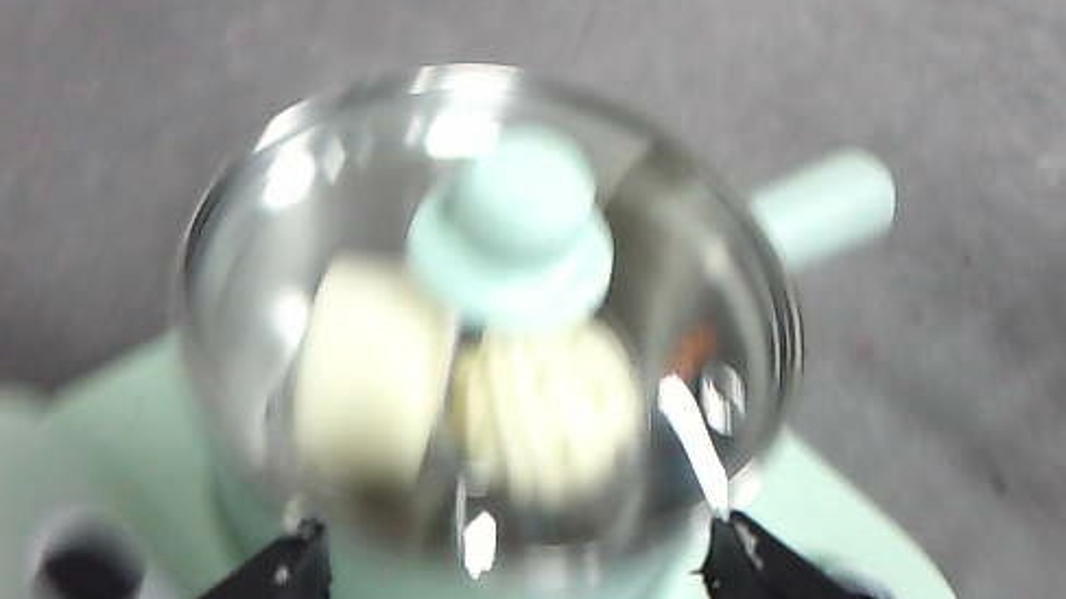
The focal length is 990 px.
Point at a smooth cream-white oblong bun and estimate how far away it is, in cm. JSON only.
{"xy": [378, 342], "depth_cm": 26.5}
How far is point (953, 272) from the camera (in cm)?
48.7
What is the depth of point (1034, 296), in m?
0.487
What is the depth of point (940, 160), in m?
0.535
